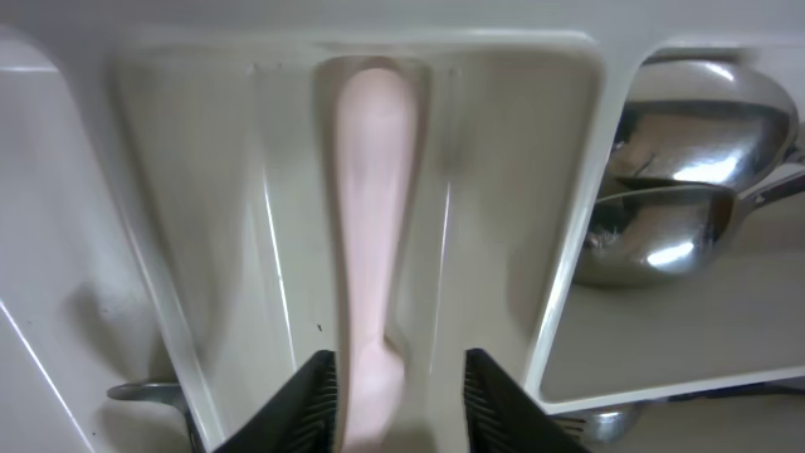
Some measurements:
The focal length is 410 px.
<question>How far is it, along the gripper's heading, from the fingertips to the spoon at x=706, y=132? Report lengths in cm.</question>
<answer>roughly 5.3cm</answer>
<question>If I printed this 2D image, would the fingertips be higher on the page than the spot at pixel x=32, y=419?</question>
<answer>yes</answer>
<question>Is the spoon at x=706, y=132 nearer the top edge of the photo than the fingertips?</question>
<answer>yes</answer>
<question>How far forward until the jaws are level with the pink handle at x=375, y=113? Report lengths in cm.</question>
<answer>roughly 3.6cm</answer>
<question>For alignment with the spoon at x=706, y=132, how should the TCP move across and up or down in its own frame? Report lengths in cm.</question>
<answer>right 9.3cm, up 4.4cm</answer>
